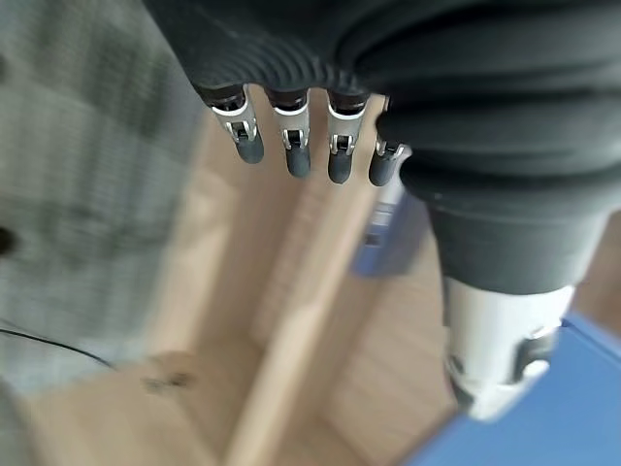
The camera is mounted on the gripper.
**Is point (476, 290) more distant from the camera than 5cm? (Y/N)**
Y

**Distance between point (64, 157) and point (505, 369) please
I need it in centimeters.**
Close to 72.4cm.

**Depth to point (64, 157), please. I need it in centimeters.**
That's 55.3cm.

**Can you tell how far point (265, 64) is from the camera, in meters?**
I'd say 0.075m.

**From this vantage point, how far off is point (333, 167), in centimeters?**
Roughly 18.6cm from the viewpoint.

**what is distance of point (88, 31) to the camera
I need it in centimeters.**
It's roughly 49.9cm from the lens.

